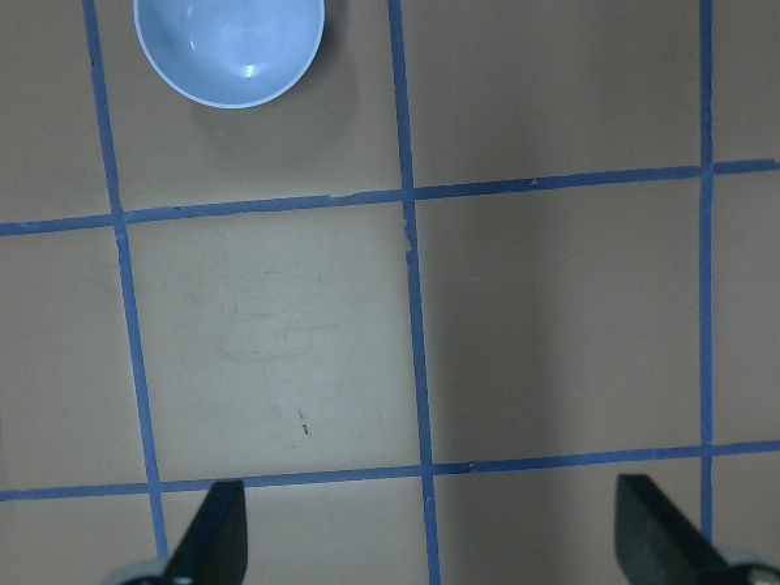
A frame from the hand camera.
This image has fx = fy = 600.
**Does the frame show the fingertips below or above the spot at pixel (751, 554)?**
above

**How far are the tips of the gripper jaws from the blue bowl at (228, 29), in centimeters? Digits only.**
41.8

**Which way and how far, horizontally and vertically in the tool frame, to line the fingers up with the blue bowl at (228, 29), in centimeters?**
left: 13.2, up: 21.1

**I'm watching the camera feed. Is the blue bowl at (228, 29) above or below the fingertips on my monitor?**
above

